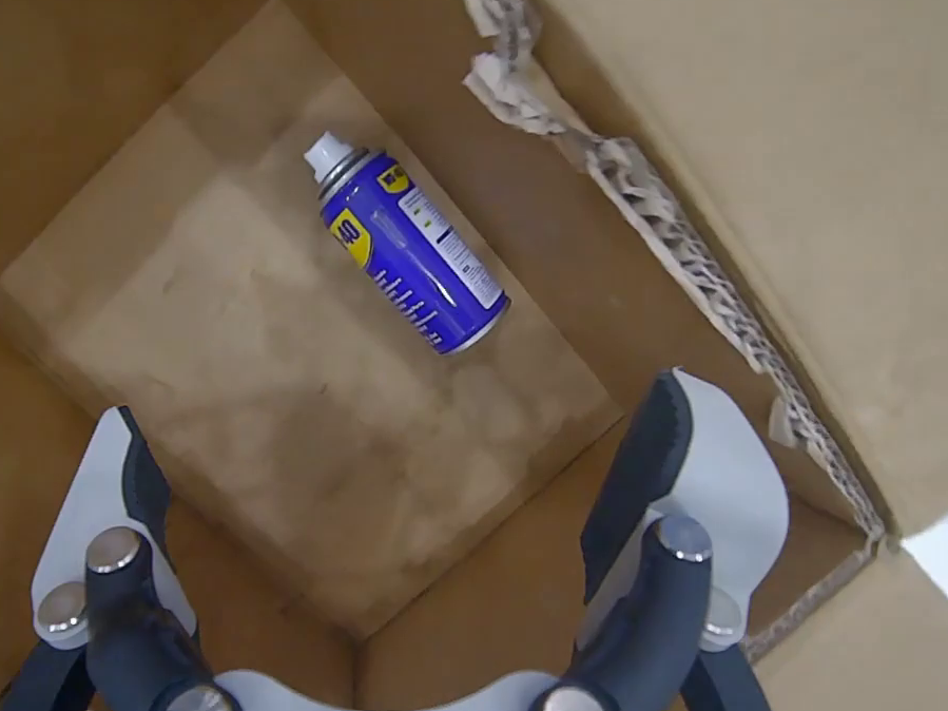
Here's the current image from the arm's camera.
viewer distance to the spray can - 23.0 cm
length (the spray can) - 11.8 cm
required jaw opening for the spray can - 4.5 cm
